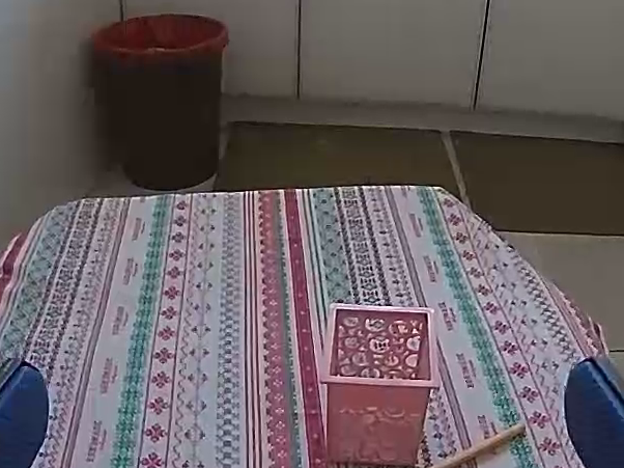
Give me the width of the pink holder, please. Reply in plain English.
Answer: About 73 millimetres across.
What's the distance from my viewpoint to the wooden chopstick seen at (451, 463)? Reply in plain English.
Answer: The camera is 447 millimetres from the wooden chopstick seen at (451, 463).
